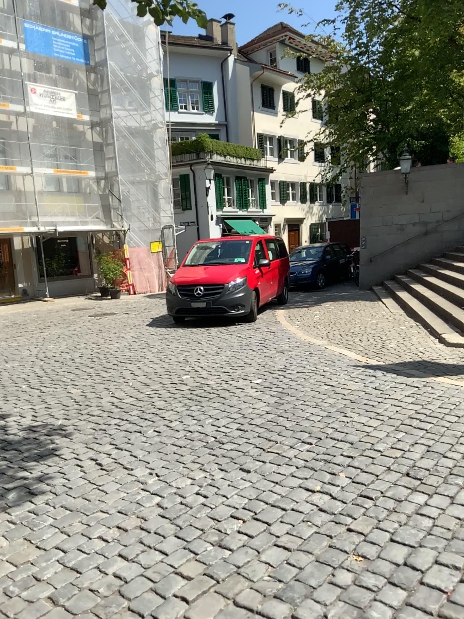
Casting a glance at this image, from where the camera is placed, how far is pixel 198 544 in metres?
2.63

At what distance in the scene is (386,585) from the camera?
2.22 metres

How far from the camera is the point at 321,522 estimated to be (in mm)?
2787

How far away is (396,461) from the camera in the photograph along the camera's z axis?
3.51m

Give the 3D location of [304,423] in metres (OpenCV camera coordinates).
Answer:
(0.60, 0.97, 4.26)

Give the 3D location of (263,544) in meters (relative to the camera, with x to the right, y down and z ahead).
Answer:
(0.16, 1.21, 2.60)

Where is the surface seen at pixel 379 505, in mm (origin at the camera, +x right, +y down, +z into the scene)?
(851, 1148, 2955)

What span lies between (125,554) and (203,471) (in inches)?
38.7

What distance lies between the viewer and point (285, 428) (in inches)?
165

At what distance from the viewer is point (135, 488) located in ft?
10.8

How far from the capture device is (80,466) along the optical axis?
3682 mm

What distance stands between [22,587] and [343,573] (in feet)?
4.88

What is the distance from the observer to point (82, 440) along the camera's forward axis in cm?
411

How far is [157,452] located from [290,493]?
1.18m

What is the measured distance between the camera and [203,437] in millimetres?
4094
